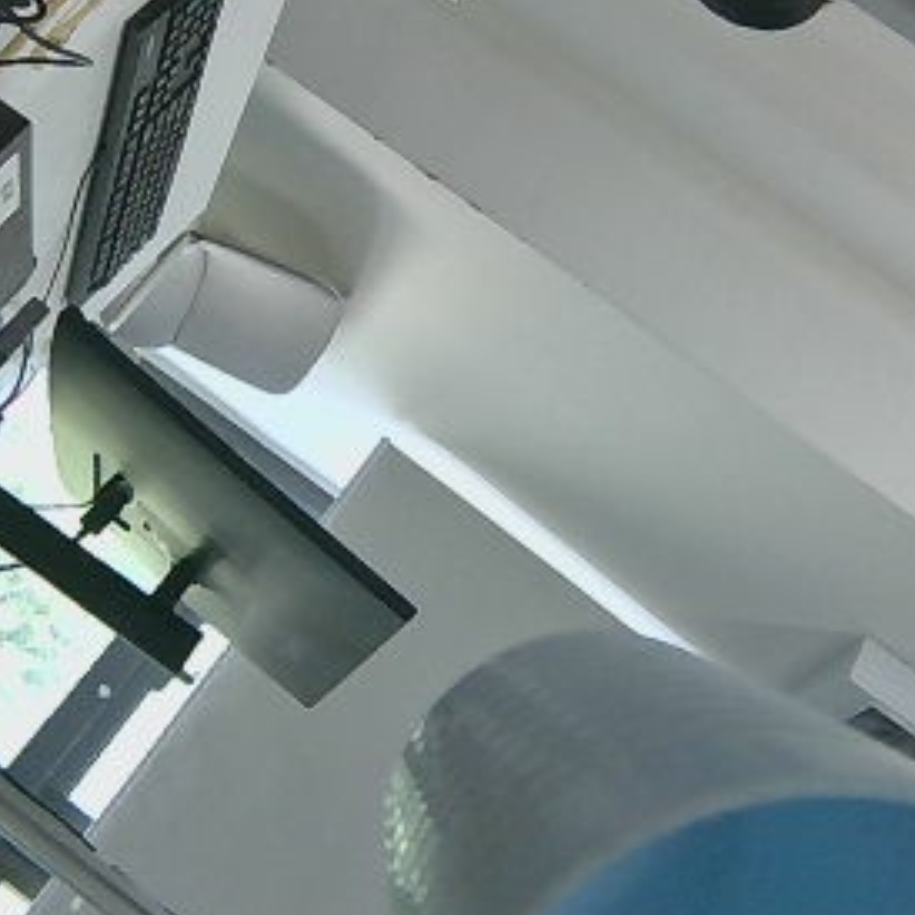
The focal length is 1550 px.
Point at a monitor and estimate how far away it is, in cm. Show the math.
Location: (298, 602)
Edge pixels: (50, 382), (359, 658)
Size in the image = sqrt((359 - 50)^2 + (658 - 382)^2) = 414 px
Actual size ≈ 31.1 cm
Depth = focal length * actual size / size in the image = 1550 * 31.1 / 414 = 116.4 cm
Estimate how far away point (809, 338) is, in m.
2.421
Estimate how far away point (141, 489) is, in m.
1.212
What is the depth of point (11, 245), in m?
1.113
